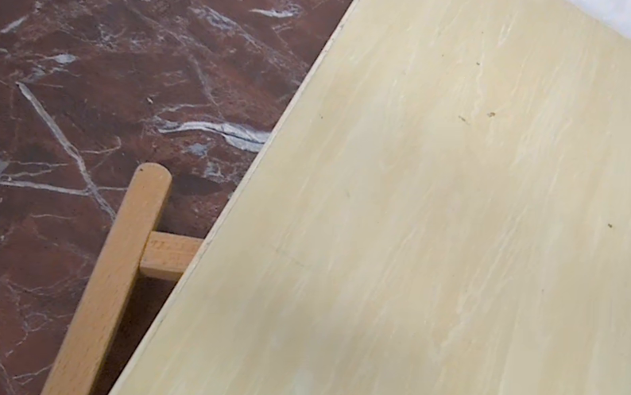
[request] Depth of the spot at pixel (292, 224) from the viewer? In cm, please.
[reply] approx. 28.0 cm
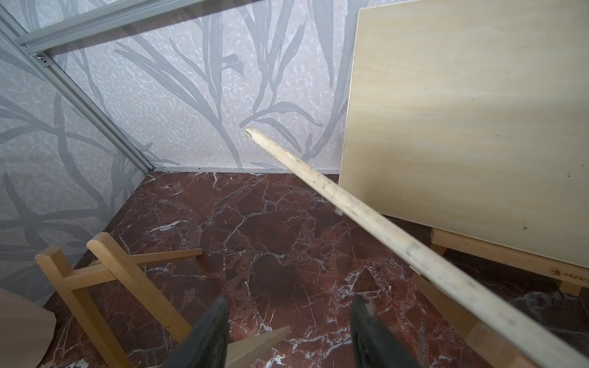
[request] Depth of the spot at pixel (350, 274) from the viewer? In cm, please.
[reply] approx. 37.8 cm
